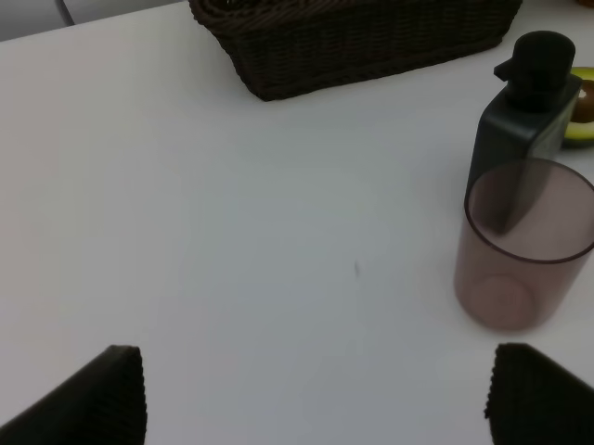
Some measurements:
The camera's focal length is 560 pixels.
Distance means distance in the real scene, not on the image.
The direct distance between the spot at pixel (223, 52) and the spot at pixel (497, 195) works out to 32 centimeters.
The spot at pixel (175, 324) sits 38 centimeters from the camera.
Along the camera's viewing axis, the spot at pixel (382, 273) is 39 centimeters out.
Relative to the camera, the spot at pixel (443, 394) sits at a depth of 34 centimeters.
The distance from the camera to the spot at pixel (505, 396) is 11 centimeters.
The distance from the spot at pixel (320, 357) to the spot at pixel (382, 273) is 8 centimeters.
